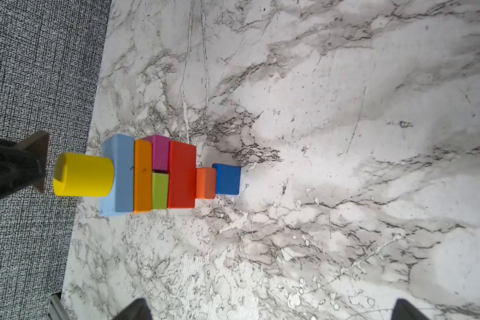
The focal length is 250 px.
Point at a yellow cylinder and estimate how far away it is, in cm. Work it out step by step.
Pixel: (84, 174)
Edges: (83, 196), (84, 155)
Apparent span = sqrt((84 - 83)^2 + (196 - 155)^2) = 41 px
Real span ≈ 2.9 cm
Distance from the camera = focal length * real span / apparent span = 250 * 2.9 / 41 = 17.7 cm
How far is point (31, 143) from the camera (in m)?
0.159
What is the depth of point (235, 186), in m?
0.272
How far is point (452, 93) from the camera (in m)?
0.170
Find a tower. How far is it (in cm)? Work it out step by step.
Pixel: (153, 174)
Edges: (143, 138), (150, 210)
Apparent span = sqrt((150 - 143)^2 + (210 - 138)^2) = 72 px
Real span ≈ 5.9 cm
Distance from the camera = focal length * real span / apparent span = 250 * 5.9 / 72 = 20.5 cm
